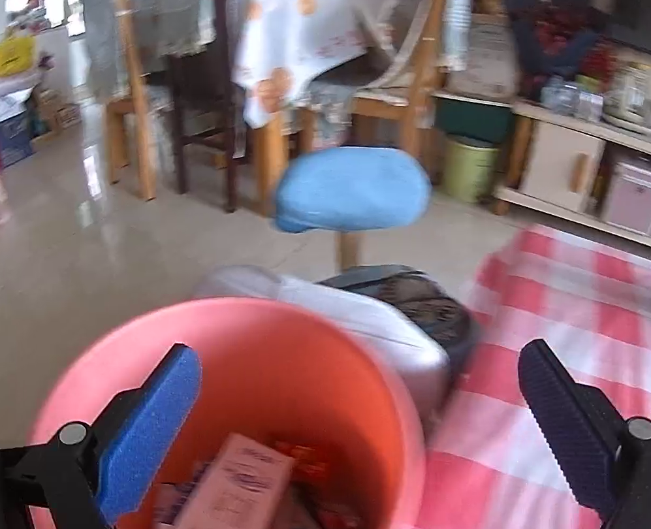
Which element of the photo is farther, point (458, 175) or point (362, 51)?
point (458, 175)

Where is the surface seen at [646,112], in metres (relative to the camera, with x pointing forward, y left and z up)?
(1.092, -1.226, 0.570)

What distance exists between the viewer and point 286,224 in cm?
60.8

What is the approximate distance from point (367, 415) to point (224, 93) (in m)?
1.164

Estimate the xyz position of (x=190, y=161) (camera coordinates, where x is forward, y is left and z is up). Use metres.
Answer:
(1.883, 0.682, 0.500)

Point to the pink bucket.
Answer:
[236,332]

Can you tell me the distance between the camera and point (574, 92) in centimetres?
105.3

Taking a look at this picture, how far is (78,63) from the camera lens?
259.0 centimetres

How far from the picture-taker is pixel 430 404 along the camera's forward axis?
11.42 inches

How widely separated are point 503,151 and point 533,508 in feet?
4.672

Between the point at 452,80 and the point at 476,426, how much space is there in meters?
1.450

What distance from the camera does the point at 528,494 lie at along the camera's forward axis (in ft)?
0.631

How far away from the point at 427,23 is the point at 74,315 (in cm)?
134.7

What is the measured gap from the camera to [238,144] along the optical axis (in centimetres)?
131.8

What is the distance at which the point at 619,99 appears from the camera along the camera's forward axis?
1000 mm

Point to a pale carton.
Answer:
(230, 512)

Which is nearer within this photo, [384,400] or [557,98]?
[384,400]

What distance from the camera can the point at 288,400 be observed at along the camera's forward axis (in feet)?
0.923

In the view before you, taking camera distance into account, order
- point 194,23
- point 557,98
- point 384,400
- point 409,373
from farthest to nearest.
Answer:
point 557,98 → point 194,23 → point 409,373 → point 384,400
